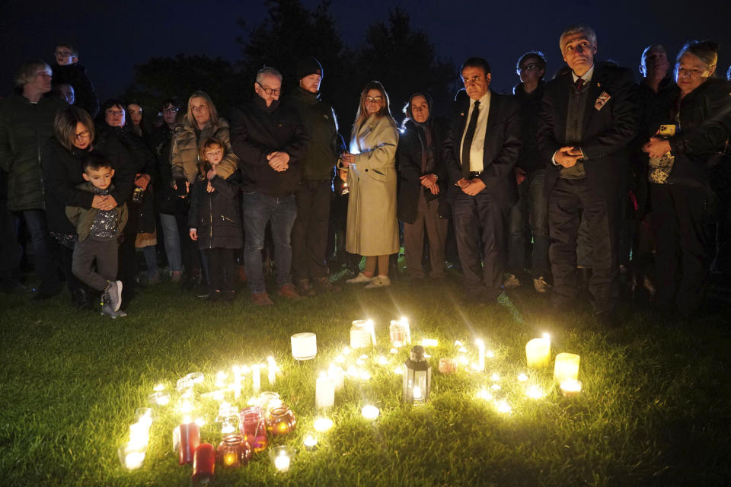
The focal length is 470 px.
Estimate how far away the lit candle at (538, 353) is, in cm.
335.7
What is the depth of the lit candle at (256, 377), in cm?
302.7
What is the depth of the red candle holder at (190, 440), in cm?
231.2
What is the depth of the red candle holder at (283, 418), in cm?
256.4
